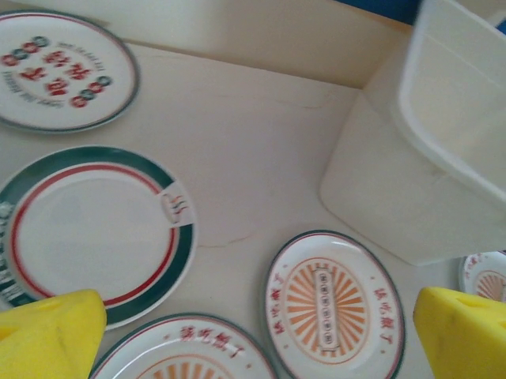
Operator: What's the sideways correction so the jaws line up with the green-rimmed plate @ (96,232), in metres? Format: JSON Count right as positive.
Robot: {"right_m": -0.153}
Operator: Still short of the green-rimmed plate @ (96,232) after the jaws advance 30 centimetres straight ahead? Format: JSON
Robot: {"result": false}
